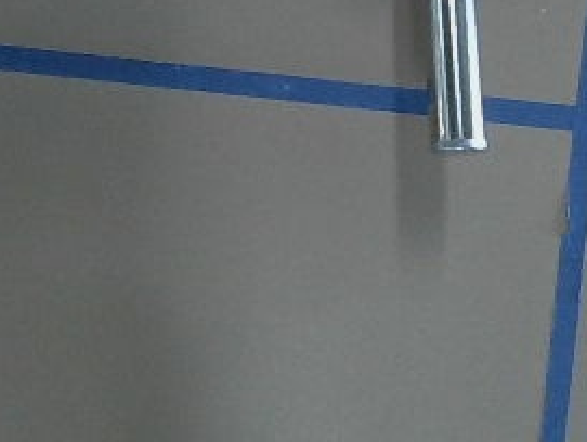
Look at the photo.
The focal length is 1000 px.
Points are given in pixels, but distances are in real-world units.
Compute the norm of the vector from the spot at x=57, y=287 to the spot at x=568, y=187. Roughly is fine. Say it as you would aloud.
Two hundred three millimetres.

What's the depth to the spot at x=254, y=239? Roughly is fine. Say it as you would aloud.
Three hundred ninety-two millimetres.

Need depth of the spot at x=57, y=287 from the camera. Roughly is fine. Say it as you would aloud.
Three hundred ninety-one millimetres.

Please tell me the depth of the spot at x=302, y=245 as seen from the camera. Roughly is fine. Say it as you would aloud.
Three hundred ninety-three millimetres.

What is the depth value of the spot at x=59, y=339? Roughly is fine. Say it as you would aloud.
Three hundred ninety-two millimetres.

300 millimetres — is the spot at x=267, y=42 closer than that to the camera? Write 1 for yes and 0 for no.
0

Quick one: depth of the spot at x=520, y=336? Roughly is fine. Say it as you would aloud.
Three hundred ninety-eight millimetres.

